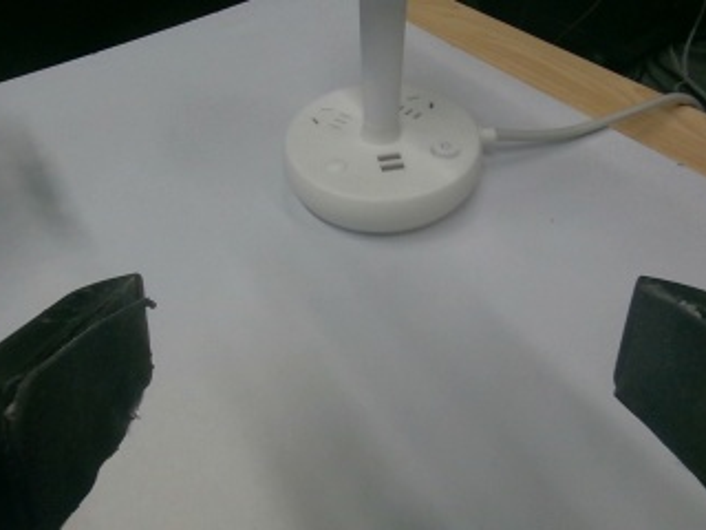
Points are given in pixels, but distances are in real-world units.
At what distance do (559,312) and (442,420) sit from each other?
8.3cm

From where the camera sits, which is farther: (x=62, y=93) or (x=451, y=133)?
(x=62, y=93)

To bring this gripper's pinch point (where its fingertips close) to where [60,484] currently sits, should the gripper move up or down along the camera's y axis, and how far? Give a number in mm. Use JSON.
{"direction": "down", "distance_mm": 22}

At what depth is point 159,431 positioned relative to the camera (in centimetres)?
20.3

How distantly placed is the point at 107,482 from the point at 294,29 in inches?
15.63

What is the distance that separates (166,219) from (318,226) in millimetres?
93

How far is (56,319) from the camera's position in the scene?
0.068 meters

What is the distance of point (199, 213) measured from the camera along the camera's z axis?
288mm

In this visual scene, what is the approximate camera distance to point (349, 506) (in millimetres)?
184

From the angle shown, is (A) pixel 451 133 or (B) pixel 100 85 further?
(B) pixel 100 85

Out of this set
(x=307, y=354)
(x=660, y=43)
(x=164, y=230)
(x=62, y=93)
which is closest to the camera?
(x=307, y=354)

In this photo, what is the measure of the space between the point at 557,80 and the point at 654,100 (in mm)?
84

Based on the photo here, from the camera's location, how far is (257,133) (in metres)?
0.337

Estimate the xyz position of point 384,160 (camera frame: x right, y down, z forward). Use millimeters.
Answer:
(18, -59, 269)

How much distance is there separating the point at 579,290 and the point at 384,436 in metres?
0.125

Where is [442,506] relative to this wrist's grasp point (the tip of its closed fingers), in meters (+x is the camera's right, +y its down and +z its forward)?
(0.030, 0.086, 0.071)

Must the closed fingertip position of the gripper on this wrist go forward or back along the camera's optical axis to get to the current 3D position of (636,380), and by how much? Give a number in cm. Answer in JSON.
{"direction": "back", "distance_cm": 2.9}

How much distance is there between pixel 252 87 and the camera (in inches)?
14.85

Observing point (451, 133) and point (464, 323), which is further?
point (451, 133)

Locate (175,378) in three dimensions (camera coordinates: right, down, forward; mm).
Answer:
(-82, 53, 219)

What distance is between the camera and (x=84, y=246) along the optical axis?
27.2 cm

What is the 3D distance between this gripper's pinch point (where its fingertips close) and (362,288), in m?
0.137

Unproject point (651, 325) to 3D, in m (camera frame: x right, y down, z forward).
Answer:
(0.049, 0.010, 0.080)

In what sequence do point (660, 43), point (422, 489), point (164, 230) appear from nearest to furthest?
1. point (422, 489)
2. point (164, 230)
3. point (660, 43)

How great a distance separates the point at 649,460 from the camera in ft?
0.634

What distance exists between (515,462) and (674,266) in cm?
14.2

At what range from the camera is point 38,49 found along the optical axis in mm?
450
